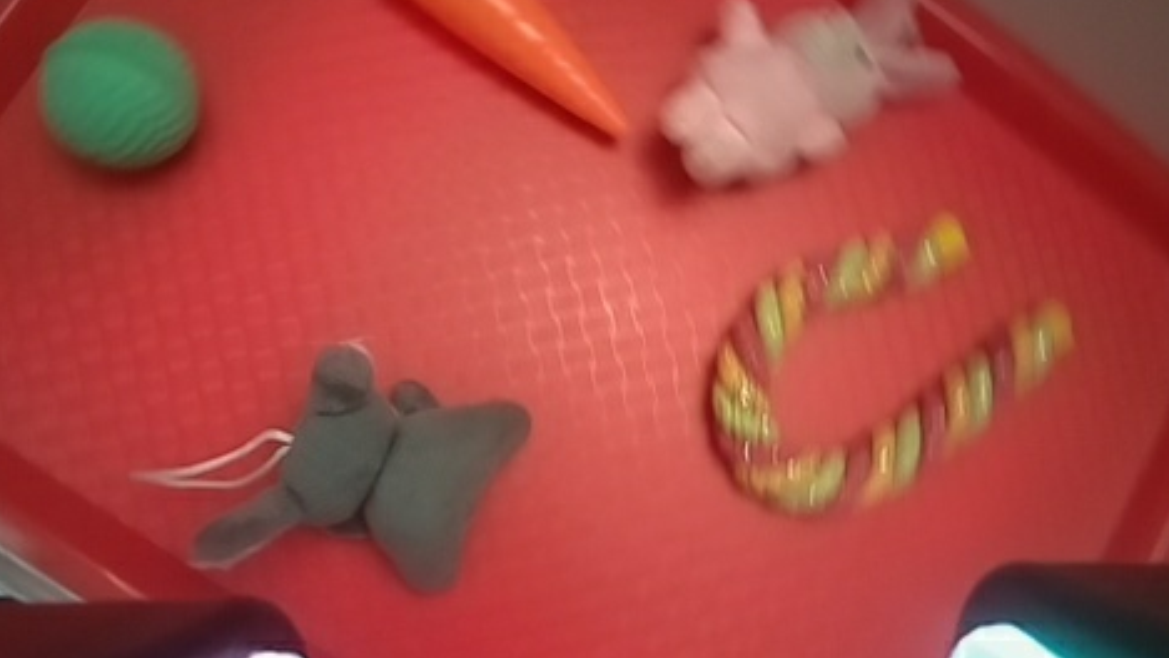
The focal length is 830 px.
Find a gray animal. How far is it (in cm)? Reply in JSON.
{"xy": [400, 467], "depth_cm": 21.3}
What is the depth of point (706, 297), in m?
0.27
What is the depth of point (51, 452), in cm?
23.2
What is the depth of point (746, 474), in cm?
25.3
